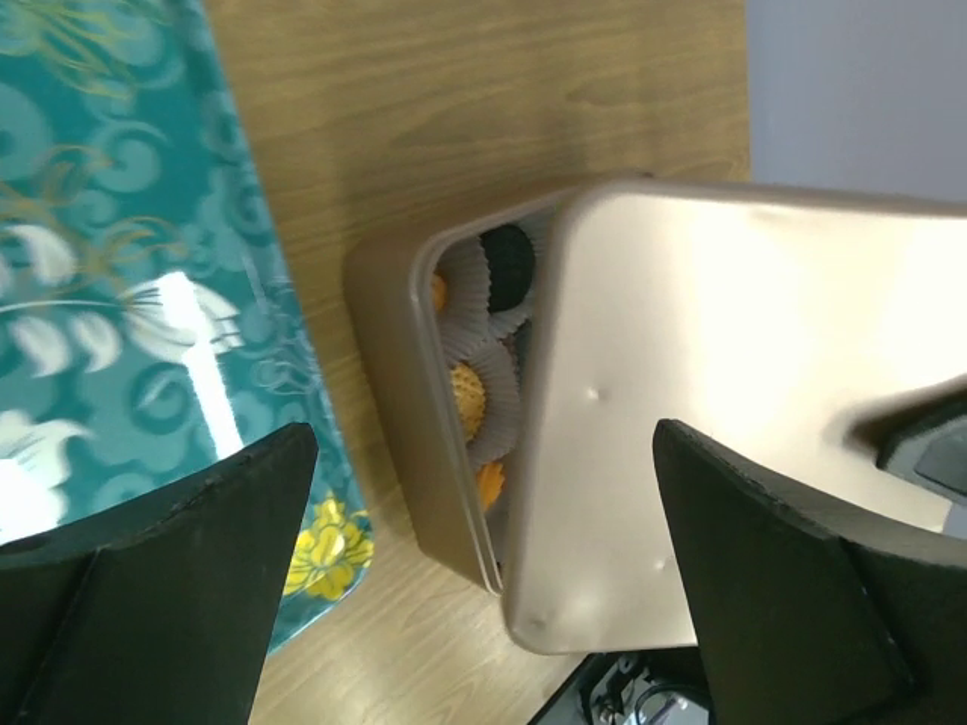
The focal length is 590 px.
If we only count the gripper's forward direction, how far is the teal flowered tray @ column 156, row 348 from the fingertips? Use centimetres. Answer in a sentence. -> Moving straight along its axis, the tool tip reaches the level of the teal flowered tray @ column 156, row 348 after 5.9 centimeters.
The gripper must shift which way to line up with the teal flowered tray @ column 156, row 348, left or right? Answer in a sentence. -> Horizontally, the teal flowered tray @ column 156, row 348 is offset from the gripper to the left.
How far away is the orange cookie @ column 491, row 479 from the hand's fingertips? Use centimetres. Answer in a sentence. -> Measured at the fingertips, my distance to the orange cookie @ column 491, row 479 is 16.7 centimeters.
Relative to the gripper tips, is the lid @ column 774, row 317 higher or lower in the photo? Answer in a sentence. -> The lid @ column 774, row 317 is higher in the photo.
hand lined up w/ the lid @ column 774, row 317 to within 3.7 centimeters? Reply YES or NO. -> NO
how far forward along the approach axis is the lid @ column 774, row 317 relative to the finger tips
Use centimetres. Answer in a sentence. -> The forward distance from the fingertips along the gripper's axis to the lid @ column 774, row 317 is 4.8 centimeters.
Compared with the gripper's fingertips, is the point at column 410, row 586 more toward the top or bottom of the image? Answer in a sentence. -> The point at column 410, row 586 is nearer the bottom of the image than the gripper's fingertips.
